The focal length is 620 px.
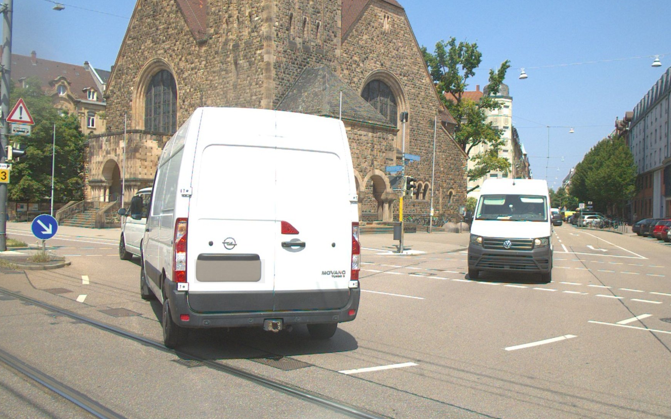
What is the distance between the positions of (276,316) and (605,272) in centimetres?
1420

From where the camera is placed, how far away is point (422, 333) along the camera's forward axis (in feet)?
26.1

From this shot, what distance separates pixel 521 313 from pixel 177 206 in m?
5.98

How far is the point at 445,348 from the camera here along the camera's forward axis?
23.0 feet

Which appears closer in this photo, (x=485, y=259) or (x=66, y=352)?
(x=66, y=352)

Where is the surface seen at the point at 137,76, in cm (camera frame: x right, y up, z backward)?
(-1665, 1069, -5233)

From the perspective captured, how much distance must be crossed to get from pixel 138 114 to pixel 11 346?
4873 centimetres

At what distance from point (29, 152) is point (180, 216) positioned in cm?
5373

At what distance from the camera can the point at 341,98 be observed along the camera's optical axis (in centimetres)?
4038

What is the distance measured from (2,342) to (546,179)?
13.5 m

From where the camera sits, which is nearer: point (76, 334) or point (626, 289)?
point (76, 334)

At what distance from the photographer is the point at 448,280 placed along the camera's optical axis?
14.6 metres

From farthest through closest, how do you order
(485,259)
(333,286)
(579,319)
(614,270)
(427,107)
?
(427,107), (614,270), (485,259), (579,319), (333,286)

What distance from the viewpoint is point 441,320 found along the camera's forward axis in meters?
8.91

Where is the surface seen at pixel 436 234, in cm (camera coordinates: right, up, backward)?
(621, -150, -3822)

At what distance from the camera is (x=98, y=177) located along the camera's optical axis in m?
49.3

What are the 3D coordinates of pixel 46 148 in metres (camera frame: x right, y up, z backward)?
(-25.04, 5.07, -54.12)

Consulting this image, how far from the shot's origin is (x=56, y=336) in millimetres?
7318

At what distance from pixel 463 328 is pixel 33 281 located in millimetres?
8682

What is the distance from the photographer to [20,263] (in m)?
15.0

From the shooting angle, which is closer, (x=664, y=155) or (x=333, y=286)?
(x=333, y=286)

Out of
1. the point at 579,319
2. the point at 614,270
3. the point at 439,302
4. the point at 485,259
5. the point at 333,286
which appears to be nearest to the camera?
the point at 333,286

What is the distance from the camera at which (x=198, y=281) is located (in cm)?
599
